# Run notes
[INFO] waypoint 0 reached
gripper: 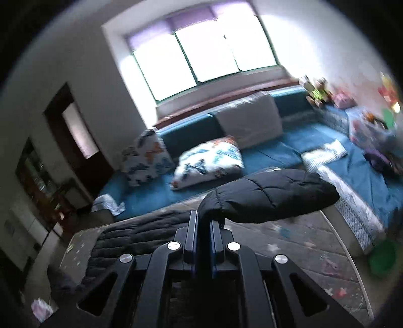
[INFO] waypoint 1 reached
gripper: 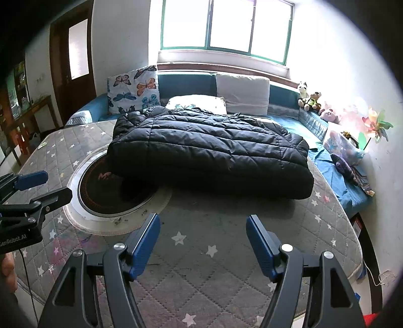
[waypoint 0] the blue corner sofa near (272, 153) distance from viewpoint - 1.1m
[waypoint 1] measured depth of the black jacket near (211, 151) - 0.2m
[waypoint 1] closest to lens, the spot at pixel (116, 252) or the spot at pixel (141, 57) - the spot at pixel (116, 252)
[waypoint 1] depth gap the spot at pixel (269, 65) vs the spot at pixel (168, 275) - 1.5m
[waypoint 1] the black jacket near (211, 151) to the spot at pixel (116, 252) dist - 0.2m
